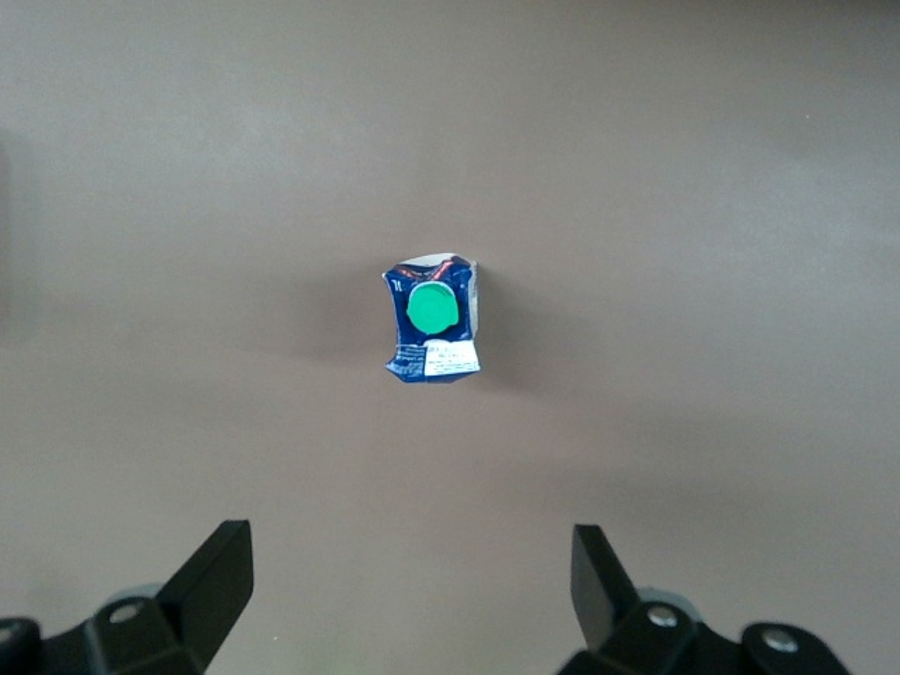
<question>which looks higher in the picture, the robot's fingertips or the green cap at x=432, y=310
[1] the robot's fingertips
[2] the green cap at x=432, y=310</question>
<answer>[2]</answer>
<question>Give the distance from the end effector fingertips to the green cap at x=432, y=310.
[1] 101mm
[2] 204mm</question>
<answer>[2]</answer>
